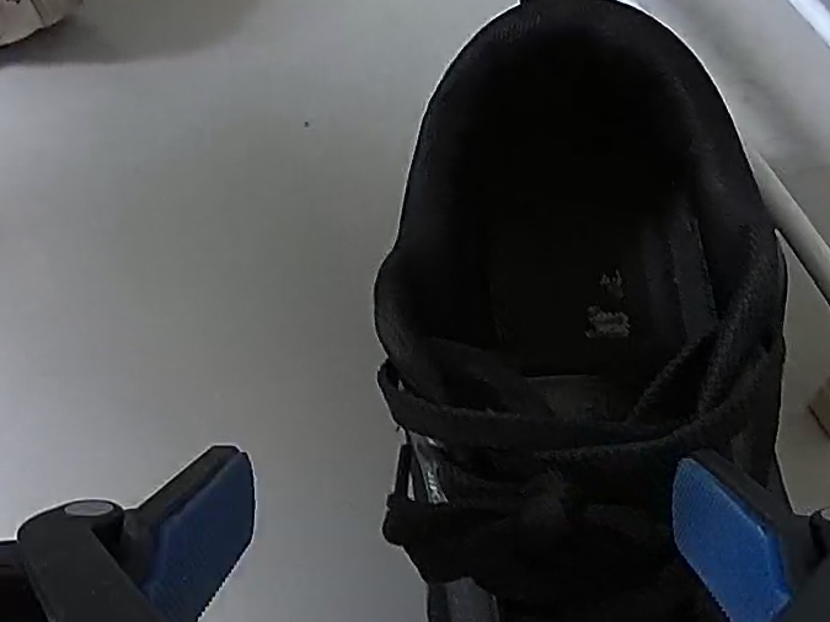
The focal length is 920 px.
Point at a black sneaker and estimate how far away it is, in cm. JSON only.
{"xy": [579, 296], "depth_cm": 26.7}
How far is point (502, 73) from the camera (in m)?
0.235
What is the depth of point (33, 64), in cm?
40.2
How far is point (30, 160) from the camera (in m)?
0.373
